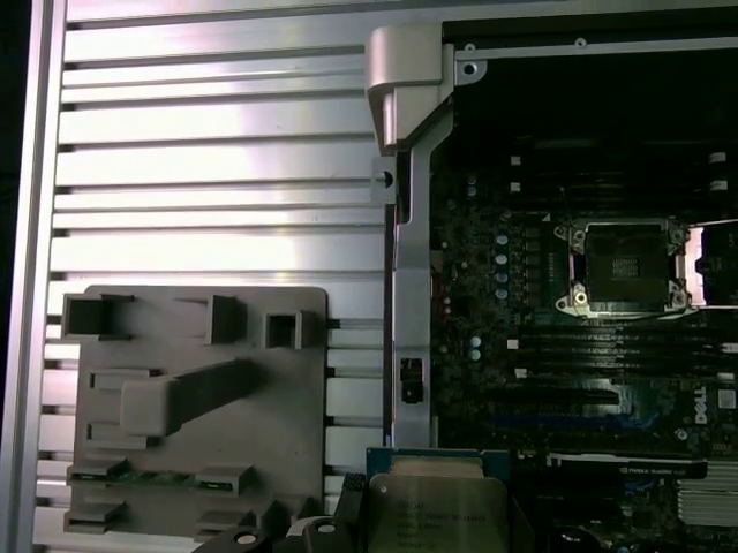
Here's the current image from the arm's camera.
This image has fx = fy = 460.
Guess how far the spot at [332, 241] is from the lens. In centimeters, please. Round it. ~38 centimeters
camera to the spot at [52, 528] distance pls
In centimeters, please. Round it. ~40 centimeters
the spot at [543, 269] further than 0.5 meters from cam no
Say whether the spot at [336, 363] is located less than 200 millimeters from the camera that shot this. no
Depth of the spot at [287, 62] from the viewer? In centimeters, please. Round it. ~40 centimeters
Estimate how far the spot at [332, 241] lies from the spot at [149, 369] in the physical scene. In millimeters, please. ~188 millimeters
